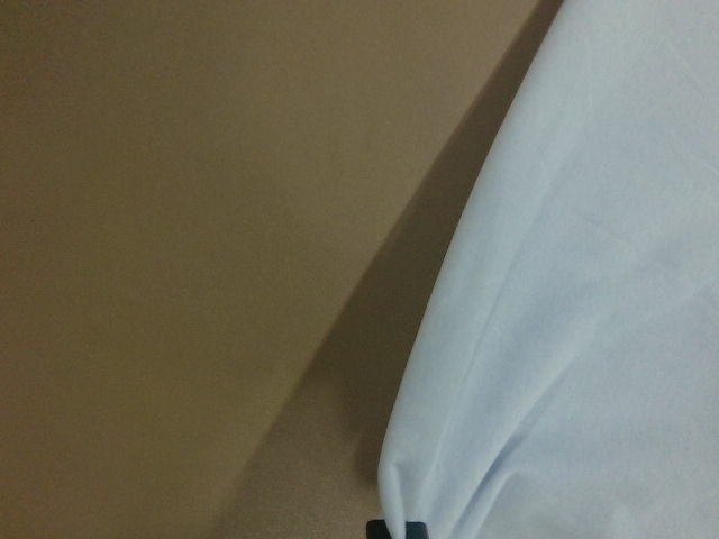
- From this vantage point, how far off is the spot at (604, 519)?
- 8.1 inches
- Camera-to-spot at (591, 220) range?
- 8.2 inches
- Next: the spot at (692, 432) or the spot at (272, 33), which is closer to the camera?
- The spot at (272, 33)
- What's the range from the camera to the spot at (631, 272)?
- 8.3 inches
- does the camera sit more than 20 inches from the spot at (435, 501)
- No
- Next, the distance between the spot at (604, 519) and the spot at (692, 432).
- 2.1 inches
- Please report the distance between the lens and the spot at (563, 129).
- 8.1 inches
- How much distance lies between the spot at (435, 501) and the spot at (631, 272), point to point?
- 4.7 inches
